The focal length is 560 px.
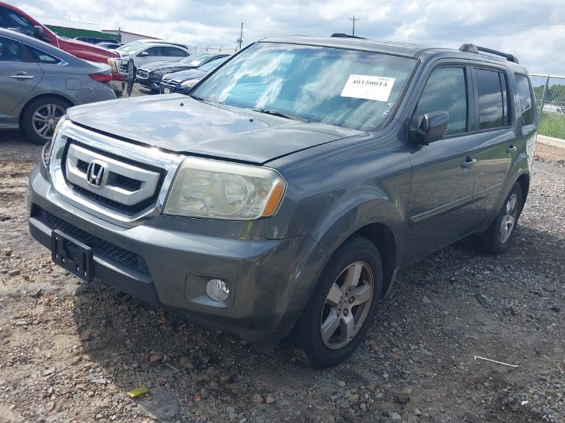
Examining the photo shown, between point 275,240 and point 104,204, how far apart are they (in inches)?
37.4

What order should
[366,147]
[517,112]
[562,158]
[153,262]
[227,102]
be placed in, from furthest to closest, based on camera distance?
[562,158], [517,112], [227,102], [366,147], [153,262]

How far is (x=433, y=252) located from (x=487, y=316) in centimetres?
68

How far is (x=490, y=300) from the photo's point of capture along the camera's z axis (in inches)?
179

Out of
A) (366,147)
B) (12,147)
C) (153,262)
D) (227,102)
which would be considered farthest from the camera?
(12,147)

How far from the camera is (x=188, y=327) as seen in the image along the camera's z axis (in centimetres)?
346

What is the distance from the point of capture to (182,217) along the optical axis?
104 inches

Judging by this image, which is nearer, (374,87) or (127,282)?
(127,282)

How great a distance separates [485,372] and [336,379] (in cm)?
101

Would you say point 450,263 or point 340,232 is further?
point 450,263

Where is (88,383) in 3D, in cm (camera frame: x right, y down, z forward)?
(-99, 87, 287)

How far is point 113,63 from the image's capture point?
9840 millimetres

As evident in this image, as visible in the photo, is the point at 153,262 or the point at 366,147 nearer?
the point at 153,262

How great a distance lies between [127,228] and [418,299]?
8.36 ft

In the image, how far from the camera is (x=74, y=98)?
7659 millimetres

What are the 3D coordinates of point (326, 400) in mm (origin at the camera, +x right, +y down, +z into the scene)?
(233, 1015, 2995)

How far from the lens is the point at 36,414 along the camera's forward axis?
103 inches

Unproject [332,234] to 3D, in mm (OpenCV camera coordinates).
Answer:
(253, 118, 2824)

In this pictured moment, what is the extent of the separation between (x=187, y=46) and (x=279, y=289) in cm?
2194

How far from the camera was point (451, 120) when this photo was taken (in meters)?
4.06

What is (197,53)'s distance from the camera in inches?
757

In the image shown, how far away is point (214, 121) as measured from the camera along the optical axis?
10.9 ft

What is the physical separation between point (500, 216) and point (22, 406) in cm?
428
